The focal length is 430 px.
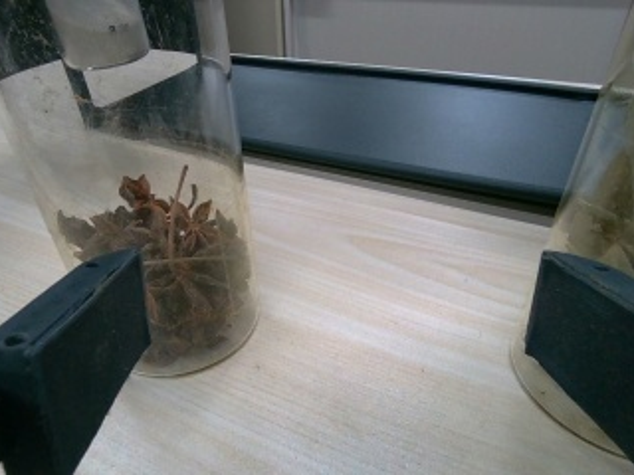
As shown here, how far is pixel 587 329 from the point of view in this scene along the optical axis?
83 mm

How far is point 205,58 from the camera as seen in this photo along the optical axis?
0.361 ft

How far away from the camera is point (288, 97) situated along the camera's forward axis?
38.3 centimetres

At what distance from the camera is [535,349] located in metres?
0.098

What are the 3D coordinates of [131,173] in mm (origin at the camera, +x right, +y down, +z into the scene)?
(-49, -17, 110)

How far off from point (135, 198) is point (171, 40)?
0.041m

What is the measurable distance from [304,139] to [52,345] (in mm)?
269

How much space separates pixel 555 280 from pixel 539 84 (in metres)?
0.356

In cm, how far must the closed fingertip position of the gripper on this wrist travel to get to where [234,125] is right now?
5.5

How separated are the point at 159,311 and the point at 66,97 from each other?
6.9 cm

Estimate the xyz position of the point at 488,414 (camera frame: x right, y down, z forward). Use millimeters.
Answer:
(56, 58, 144)

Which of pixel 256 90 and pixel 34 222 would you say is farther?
pixel 256 90

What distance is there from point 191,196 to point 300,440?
0.083 m

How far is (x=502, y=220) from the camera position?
237 millimetres

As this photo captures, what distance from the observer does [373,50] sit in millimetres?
1633

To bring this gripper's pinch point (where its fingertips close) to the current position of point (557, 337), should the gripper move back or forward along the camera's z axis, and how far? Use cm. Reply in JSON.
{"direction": "back", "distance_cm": 2.2}

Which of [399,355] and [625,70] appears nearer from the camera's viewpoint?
[625,70]

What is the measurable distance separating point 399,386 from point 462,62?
1.603 metres

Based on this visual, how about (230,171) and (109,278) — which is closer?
(109,278)

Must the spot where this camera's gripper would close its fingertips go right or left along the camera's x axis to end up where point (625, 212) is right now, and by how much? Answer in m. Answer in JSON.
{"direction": "right", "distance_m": 0.070}

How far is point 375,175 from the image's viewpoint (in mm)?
273

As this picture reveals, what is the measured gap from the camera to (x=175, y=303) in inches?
5.33

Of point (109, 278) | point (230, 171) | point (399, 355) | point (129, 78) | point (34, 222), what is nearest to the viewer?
point (109, 278)

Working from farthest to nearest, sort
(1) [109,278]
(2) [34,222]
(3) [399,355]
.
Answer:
(2) [34,222] > (3) [399,355] > (1) [109,278]

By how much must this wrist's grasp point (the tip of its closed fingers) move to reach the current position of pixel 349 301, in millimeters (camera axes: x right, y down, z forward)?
(10, 19, 73)

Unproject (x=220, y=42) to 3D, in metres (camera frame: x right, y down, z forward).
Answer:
(-0.026, -0.054, 0.117)

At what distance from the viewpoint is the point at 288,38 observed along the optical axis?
1.664 meters
